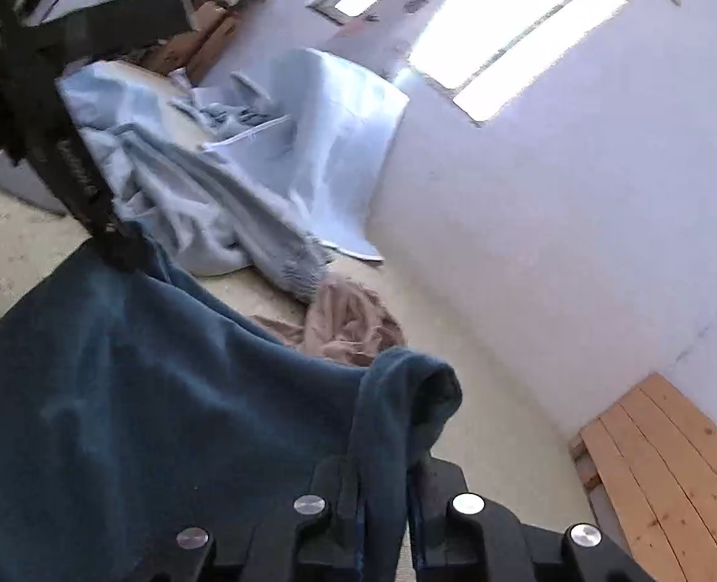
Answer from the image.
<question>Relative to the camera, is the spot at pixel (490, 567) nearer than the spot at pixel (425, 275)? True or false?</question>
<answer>True</answer>
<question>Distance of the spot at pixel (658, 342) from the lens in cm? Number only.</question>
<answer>112.1</answer>
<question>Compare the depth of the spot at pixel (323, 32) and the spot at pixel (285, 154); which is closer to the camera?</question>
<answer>spot at pixel (285, 154)</answer>
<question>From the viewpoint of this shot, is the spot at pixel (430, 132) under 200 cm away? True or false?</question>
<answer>True</answer>
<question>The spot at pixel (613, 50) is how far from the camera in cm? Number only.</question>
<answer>104.2</answer>
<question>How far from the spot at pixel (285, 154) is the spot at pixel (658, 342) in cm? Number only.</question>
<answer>144.0</answer>
